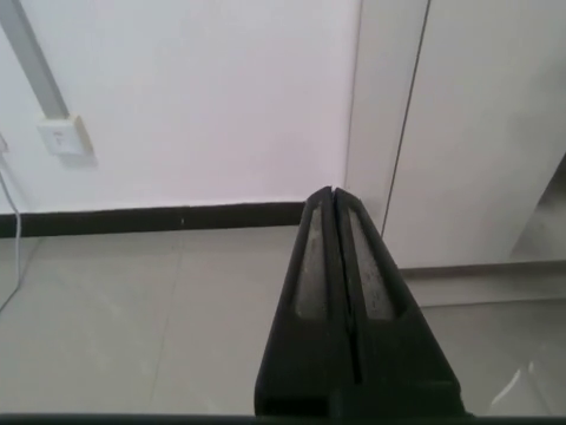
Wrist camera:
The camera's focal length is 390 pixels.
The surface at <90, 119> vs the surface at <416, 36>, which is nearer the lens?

The surface at <416, 36>.

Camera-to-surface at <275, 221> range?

0.782 metres.

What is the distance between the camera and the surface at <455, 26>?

0.348 metres.

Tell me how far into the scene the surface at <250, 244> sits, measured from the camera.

0.759 metres.

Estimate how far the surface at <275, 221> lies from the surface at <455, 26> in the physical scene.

0.505 metres.

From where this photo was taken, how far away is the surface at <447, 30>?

0.350 metres.

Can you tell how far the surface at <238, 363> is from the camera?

0.596 metres.

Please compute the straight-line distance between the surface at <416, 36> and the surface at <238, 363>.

0.506 metres.

